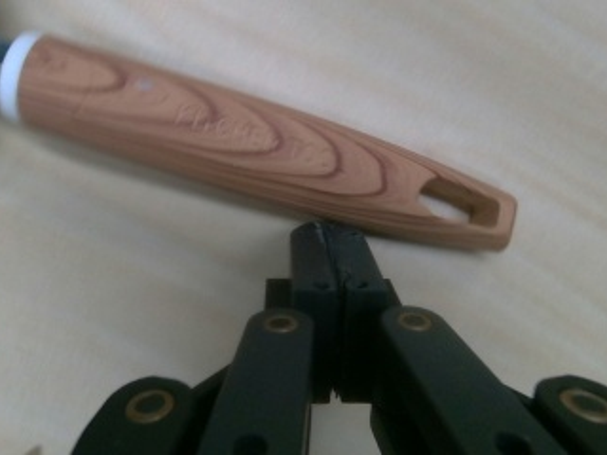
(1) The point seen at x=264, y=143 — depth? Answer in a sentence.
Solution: Judging by eye, the point seen at x=264, y=143 is 112 mm from the camera.
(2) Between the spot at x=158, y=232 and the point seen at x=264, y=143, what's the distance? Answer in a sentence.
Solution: The segment joining the spot at x=158, y=232 and the point seen at x=264, y=143 has a length of 40 mm.
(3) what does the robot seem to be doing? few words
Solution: Probably reaching to grasp a utensil handle
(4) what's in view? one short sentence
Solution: A wood-look handle with a white collar and a slot in its end, on a pale surface, with a black gripper in front of it.
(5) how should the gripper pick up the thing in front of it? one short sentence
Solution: Open the jaws, line them up across the narrow width of the handle, and close firmly around it.
